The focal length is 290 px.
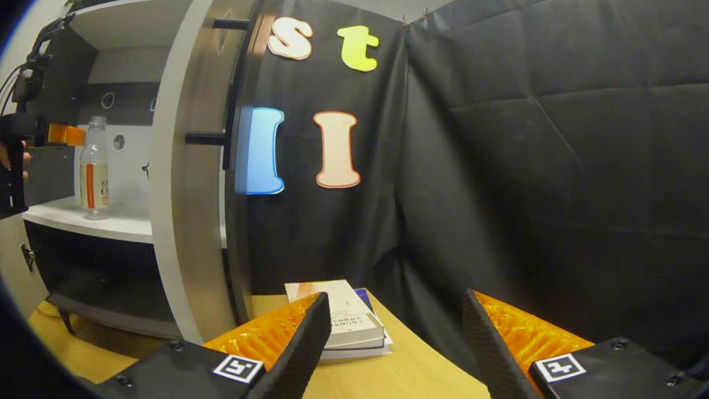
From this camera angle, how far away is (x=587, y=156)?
1.650ft

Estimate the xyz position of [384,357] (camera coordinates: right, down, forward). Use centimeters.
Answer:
(5.4, 43.3, 56.3)

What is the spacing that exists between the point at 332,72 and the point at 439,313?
1129 mm

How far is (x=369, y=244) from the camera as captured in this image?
107.4cm

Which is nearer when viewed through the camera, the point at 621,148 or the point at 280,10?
the point at 621,148

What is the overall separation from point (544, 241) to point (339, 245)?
69.8 centimetres

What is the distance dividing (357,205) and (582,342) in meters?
0.981

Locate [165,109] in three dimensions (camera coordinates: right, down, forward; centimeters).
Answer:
(-11.9, -5.6, 13.1)

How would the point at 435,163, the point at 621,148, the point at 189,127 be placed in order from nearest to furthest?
the point at 189,127, the point at 621,148, the point at 435,163

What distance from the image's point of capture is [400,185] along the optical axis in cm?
109.7

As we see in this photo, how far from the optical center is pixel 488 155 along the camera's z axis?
0.776 m

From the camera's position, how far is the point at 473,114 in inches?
31.97

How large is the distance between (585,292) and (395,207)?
0.779 m

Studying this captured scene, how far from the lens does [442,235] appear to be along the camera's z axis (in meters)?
0.941

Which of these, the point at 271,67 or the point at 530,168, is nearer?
the point at 530,168

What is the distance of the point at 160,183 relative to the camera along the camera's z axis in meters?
0.139

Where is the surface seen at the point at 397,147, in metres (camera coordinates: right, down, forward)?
(0.174, -0.239, 1.102)

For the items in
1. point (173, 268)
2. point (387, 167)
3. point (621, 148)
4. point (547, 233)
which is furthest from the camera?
point (387, 167)

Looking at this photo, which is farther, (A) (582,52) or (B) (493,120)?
(B) (493,120)

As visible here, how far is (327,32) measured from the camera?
3.067ft

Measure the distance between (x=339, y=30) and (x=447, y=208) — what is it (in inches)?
36.93

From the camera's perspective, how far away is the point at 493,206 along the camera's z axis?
2.534 feet

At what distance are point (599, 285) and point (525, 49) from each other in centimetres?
81.9
